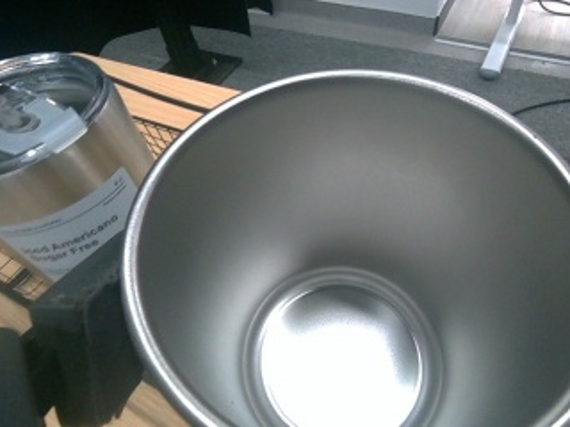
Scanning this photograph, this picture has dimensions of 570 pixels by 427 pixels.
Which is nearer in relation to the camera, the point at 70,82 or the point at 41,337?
the point at 41,337

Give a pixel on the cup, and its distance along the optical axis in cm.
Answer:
(366, 258), 11.0 cm

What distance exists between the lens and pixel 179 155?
0.252ft

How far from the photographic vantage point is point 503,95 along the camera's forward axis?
1309mm

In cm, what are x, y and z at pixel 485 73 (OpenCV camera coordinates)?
(73.2, -51.1, 135.4)

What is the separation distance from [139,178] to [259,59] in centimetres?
158.0

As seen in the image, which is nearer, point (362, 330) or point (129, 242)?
point (129, 242)

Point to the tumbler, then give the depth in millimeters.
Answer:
[36, 168], 158 millimeters

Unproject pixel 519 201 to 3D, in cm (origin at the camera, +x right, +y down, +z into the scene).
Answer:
(4.9, -0.2, 7.7)

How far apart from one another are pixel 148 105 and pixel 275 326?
0.402 metres

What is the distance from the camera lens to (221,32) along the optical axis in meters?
1.819

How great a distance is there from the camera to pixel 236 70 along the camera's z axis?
1.619 m

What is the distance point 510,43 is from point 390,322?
168.8cm

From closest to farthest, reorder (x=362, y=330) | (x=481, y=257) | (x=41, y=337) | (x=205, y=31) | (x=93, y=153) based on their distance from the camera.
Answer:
(x=41, y=337) < (x=481, y=257) < (x=362, y=330) < (x=93, y=153) < (x=205, y=31)

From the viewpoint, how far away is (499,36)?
1425 mm

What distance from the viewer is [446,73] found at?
142.0cm

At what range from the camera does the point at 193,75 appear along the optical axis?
155.7 cm

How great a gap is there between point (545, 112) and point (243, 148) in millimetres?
1483

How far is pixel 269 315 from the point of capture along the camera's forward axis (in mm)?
110
